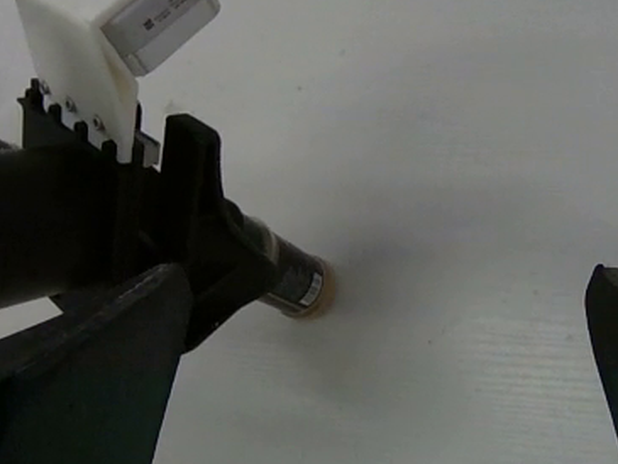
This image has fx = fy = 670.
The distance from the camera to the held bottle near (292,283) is 372 millimetres.
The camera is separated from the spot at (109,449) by 116 millimetres.
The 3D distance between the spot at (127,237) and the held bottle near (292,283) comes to 135 millimetres.
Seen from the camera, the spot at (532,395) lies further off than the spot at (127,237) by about 81 millimetres.
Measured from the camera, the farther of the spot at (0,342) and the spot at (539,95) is the spot at (539,95).
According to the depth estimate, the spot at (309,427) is 383 millimetres from the camera.
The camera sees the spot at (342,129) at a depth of 437 millimetres.
